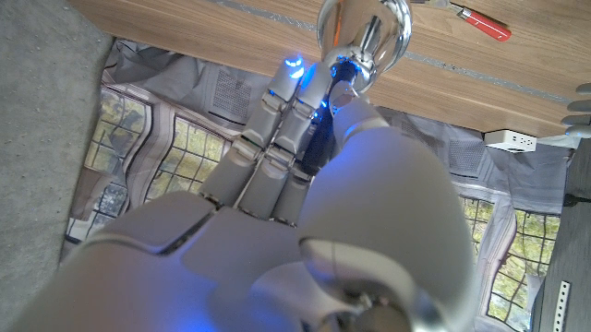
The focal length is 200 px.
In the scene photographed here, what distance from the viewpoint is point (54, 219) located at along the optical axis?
1.820ft

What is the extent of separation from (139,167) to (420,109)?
34.01 inches

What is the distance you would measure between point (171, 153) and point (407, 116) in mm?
780

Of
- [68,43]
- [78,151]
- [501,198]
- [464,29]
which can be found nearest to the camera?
[464,29]

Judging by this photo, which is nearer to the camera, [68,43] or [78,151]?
[68,43]

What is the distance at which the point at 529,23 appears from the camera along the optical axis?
32.8cm

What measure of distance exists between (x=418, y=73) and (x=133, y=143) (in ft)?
2.528

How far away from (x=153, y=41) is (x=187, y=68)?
98mm

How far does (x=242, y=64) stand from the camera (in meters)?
0.612

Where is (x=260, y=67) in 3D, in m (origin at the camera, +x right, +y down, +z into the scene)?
(-0.115, -0.292, 0.613)

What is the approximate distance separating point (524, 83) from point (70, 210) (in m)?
1.201

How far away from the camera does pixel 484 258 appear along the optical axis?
0.767 metres

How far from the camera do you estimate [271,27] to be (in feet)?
1.449

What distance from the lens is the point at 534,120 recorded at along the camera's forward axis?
619 mm

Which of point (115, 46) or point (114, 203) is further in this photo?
point (115, 46)

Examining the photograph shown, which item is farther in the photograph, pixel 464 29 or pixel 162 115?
pixel 162 115

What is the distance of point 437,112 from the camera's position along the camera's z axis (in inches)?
27.24

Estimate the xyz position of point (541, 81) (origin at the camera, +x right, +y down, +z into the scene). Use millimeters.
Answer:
(532, -186, 451)

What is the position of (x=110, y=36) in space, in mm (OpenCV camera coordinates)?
(-556, -373, 604)

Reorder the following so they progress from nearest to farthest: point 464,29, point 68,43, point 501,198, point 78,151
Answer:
point 464,29 < point 68,43 < point 78,151 < point 501,198

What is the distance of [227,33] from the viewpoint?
48.9 cm

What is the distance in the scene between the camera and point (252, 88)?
0.668 metres

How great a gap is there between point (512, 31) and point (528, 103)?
0.318 m
